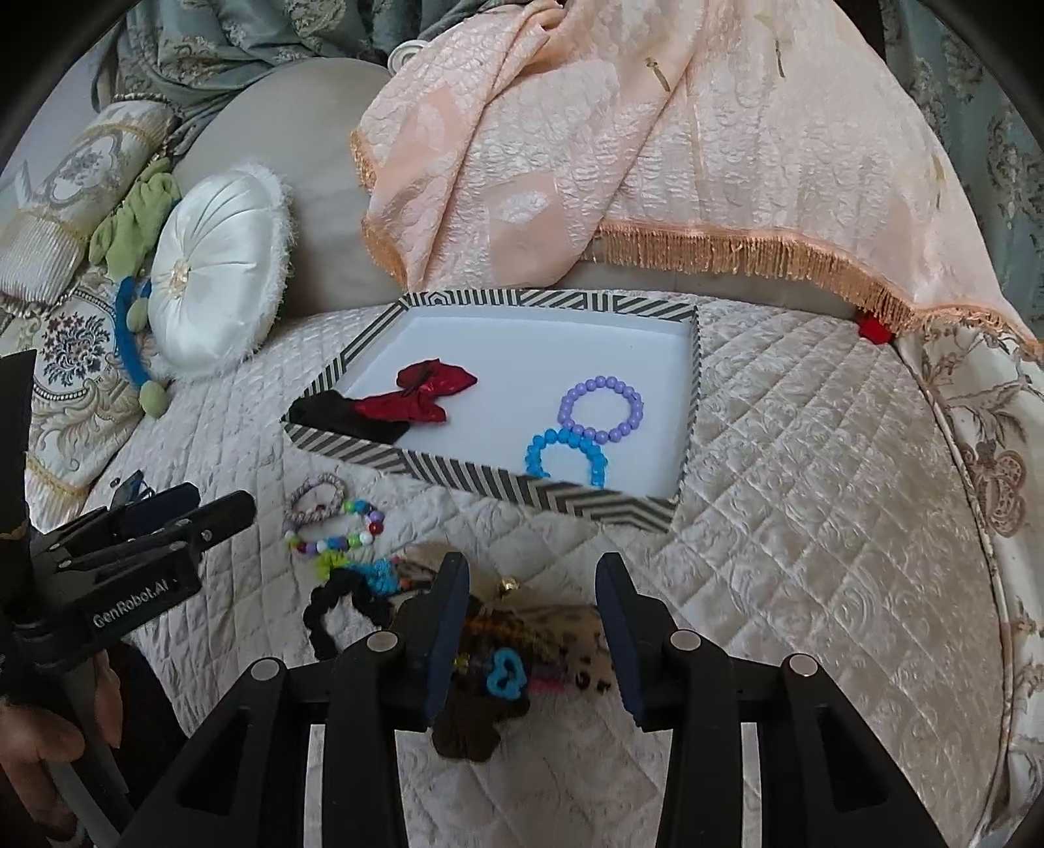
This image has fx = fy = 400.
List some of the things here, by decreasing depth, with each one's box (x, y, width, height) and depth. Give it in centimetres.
- red hair bow: [356, 359, 122, 64], 32.7 cm
- purple bead bracelet: [557, 375, 86, 70], 30.0 cm
- blue bead bracelet: [526, 427, 82, 62], 26.4 cm
- colorful bead bracelet: [284, 473, 100, 83], 26.2 cm
- striped box tray: [282, 290, 417, 242], 23.9 cm
- black scrunchie: [303, 568, 90, 93], 20.8 cm

